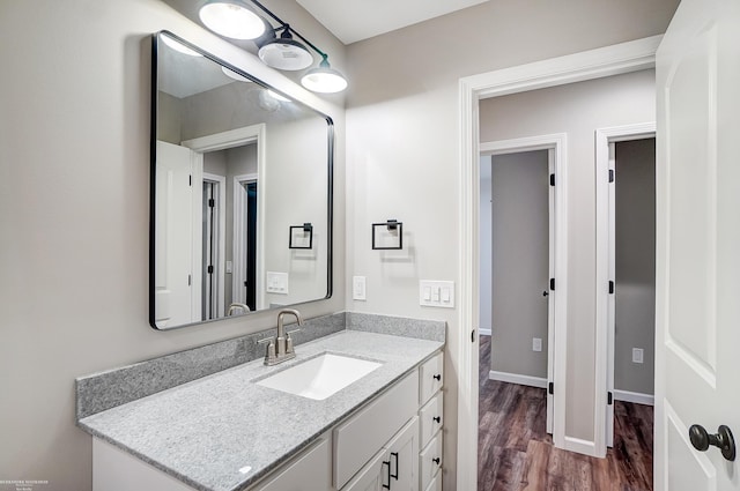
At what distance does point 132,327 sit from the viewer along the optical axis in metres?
1.10

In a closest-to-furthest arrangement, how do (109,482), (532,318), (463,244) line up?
(109,482)
(463,244)
(532,318)

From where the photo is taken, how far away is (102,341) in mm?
1031

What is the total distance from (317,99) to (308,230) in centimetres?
68

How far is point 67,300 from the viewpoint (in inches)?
37.9

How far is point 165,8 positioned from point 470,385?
1916mm

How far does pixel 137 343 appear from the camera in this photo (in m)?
1.11

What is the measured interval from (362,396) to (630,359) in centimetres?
307

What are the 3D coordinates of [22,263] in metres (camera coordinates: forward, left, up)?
(0.89, 0.84, -0.04)

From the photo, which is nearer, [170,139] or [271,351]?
[170,139]

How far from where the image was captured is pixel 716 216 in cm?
84

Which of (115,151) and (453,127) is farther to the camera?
(453,127)

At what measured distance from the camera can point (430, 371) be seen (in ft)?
5.27

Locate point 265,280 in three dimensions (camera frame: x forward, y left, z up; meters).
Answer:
(1.60, 0.46, -0.15)

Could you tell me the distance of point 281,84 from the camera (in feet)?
5.50

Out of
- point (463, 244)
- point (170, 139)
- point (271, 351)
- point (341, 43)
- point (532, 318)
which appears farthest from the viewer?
point (532, 318)

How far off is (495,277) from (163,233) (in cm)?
319

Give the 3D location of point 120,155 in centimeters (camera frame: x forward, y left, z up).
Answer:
(108, 73, 27)

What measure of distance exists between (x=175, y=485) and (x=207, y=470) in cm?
9

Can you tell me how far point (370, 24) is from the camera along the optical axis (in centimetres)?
188

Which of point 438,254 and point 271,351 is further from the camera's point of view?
point 438,254

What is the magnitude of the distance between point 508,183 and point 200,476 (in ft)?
11.3

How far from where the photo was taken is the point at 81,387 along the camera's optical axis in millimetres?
967
